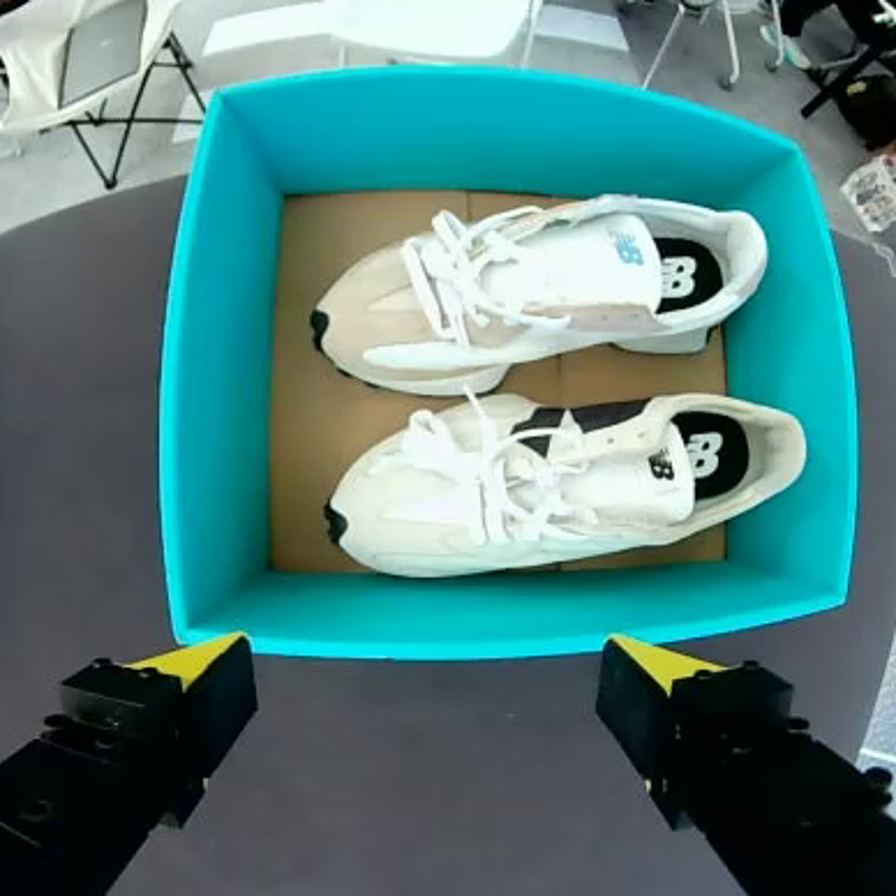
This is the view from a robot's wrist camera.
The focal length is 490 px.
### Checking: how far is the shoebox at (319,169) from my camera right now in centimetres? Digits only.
29

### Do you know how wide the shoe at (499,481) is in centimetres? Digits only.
8

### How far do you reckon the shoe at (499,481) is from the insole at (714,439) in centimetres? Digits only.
16

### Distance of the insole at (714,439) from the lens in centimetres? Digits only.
29

